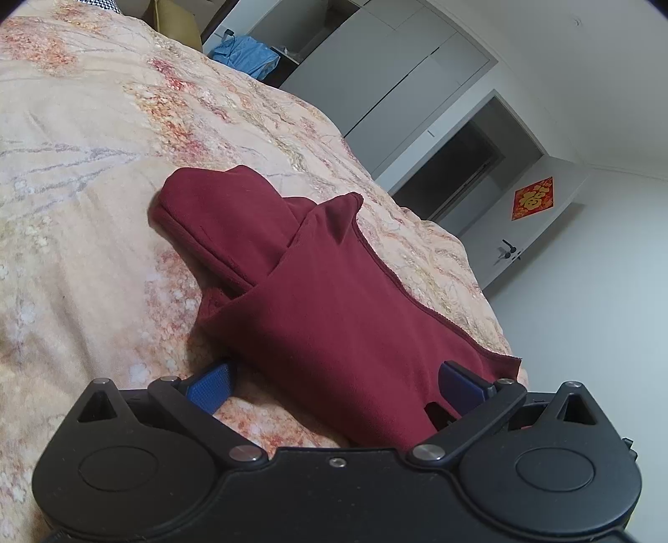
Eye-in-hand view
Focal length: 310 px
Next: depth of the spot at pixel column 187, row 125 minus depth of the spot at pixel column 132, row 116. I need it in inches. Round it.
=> Approx. 3 inches
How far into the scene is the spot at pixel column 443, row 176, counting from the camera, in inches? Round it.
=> Approx. 161 inches
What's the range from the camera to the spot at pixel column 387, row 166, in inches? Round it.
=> Approx. 107 inches
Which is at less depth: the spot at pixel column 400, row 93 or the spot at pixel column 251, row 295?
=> The spot at pixel column 251, row 295
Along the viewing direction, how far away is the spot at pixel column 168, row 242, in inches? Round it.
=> Approx. 6 inches
